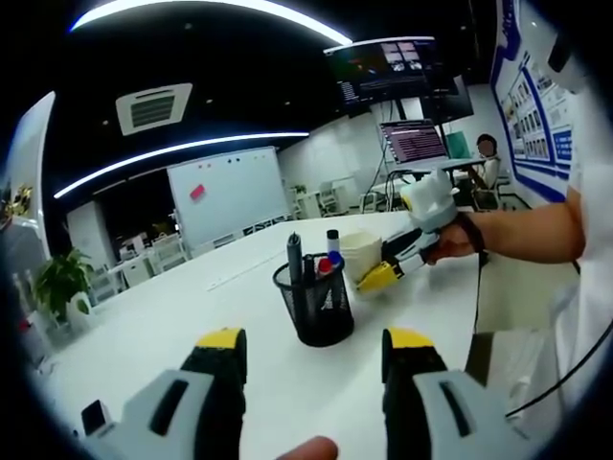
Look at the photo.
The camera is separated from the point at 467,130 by 278.3 centimetres.
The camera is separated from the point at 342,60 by 68.7 centimetres.
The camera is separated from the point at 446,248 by 25.7 centimetres.
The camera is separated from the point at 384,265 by 26.3 centimetres.
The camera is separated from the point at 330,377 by 17.6 centimetres.
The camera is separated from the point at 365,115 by 444.6 centimetres.
